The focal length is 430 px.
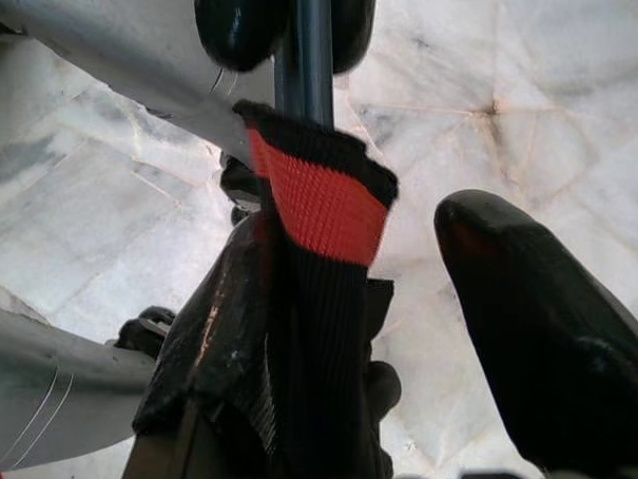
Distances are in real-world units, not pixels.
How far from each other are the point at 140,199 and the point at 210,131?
576 millimetres

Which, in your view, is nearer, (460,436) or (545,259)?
(545,259)

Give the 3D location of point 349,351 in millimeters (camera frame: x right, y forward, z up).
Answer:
(5, 69, -18)

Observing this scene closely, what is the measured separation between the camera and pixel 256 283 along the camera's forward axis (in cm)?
6.7

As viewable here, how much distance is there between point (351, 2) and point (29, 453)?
0.33 m

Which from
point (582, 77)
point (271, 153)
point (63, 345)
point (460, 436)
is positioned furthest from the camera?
point (582, 77)

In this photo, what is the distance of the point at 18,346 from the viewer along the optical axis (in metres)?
0.26

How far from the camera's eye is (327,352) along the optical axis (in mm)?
68

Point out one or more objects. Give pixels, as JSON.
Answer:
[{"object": "red ribbed collar band", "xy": [322, 206]}]

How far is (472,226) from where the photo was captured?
0.08m

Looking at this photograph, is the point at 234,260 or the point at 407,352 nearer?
the point at 234,260

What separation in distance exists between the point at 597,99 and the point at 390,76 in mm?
438

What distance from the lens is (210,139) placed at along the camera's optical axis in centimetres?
33.1

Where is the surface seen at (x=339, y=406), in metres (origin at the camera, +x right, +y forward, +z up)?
(0.003, 0.071, -0.028)

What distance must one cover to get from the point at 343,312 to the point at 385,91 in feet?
2.94

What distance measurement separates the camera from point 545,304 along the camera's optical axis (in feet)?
0.21

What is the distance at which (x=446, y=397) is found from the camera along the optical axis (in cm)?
76.7

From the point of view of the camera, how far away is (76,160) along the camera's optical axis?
840mm
